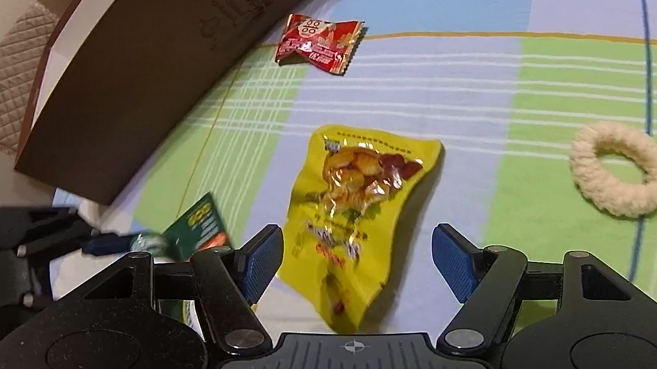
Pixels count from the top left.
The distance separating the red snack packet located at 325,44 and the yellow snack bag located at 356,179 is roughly 10.5cm.
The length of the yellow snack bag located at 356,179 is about 9.9cm.
